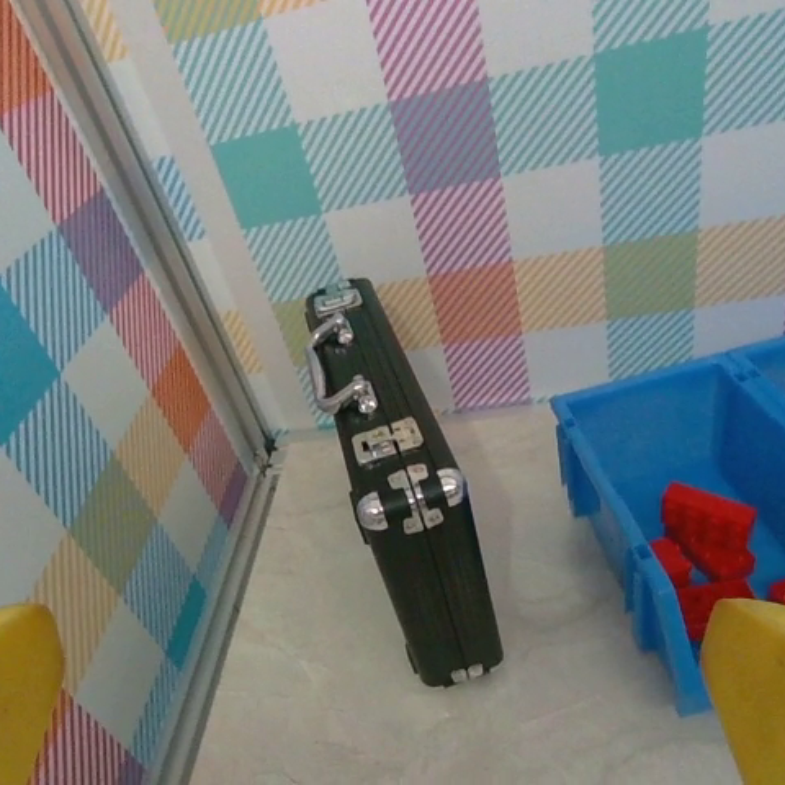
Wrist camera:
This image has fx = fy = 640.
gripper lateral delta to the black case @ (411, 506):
0.8 in to the right
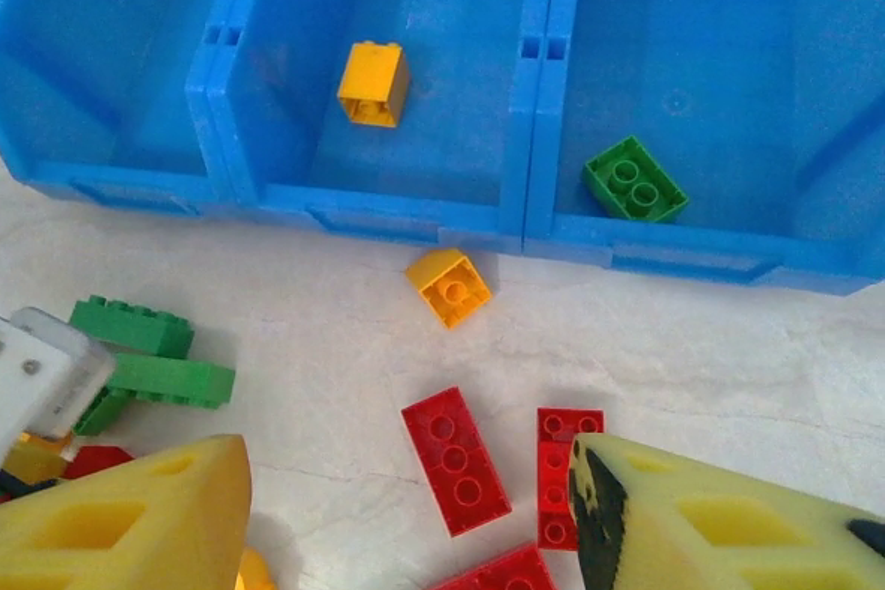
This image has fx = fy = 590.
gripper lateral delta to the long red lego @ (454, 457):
1.0 in to the right
